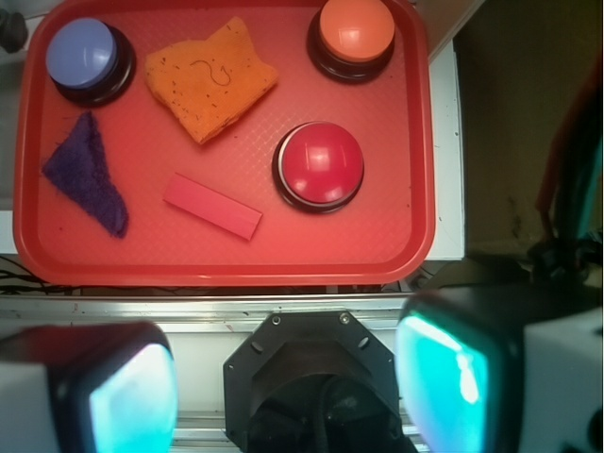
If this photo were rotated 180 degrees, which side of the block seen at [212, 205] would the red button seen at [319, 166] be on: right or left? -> left
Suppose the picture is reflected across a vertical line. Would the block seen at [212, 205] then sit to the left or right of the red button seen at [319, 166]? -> right
